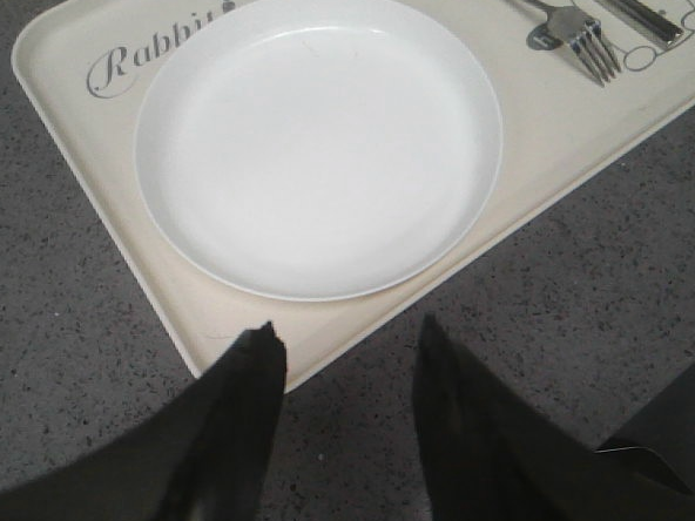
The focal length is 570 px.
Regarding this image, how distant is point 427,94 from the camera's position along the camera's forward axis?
31.5cm

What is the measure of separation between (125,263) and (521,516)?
255 mm

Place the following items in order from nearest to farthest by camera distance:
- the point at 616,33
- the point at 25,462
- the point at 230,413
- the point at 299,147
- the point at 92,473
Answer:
the point at 92,473 → the point at 230,413 → the point at 25,462 → the point at 299,147 → the point at 616,33

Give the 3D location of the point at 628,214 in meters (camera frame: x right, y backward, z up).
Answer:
(0.141, -0.289, 0.023)

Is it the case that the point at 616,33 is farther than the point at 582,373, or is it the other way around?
the point at 616,33

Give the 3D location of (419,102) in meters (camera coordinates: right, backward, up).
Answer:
(0.040, -0.314, 0.087)

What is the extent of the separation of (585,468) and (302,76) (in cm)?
28.8

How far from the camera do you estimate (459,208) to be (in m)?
0.284

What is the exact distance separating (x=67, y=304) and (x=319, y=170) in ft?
0.459

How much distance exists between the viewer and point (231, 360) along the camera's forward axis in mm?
103

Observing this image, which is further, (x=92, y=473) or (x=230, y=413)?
(x=230, y=413)

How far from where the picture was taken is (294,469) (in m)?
0.249

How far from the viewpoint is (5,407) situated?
0.263 meters

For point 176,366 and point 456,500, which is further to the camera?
point 176,366

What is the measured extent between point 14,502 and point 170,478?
0.016m

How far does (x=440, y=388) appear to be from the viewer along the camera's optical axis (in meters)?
0.107

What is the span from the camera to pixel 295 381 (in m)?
0.256

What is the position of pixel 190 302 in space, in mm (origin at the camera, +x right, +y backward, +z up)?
(-75, -276, -20)

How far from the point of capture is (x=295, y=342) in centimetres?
26.7

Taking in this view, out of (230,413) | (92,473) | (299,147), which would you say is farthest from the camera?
(299,147)

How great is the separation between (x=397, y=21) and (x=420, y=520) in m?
0.255

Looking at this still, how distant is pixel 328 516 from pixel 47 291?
0.558 ft

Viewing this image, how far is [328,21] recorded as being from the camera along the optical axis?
13.05 inches
